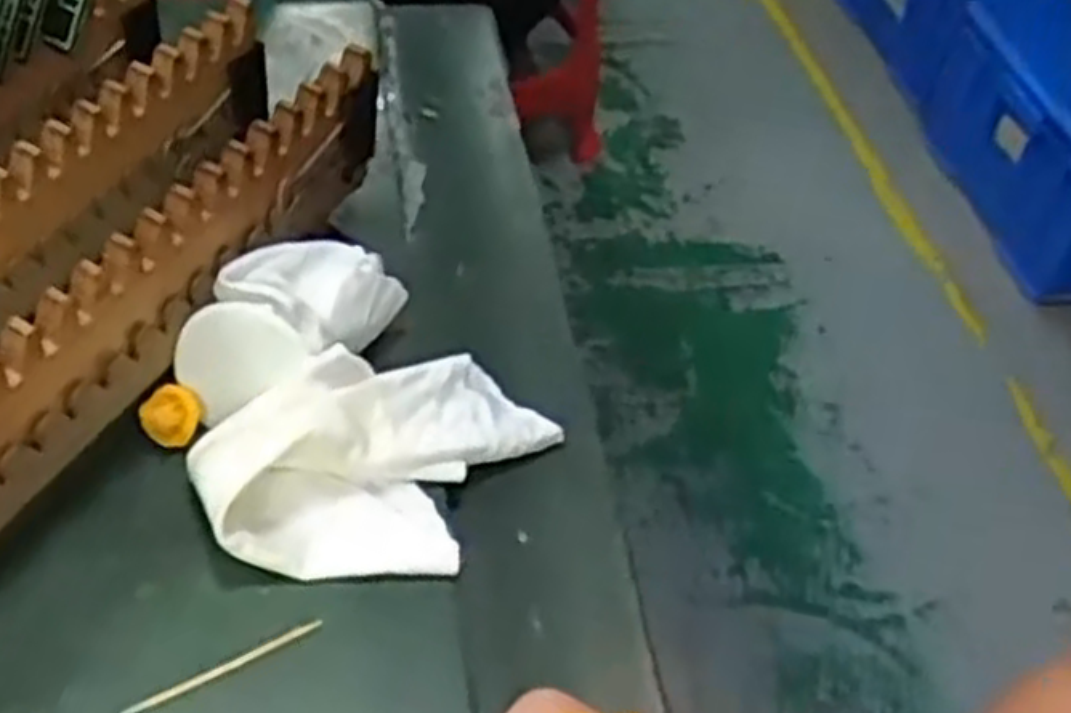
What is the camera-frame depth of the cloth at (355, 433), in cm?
38.7
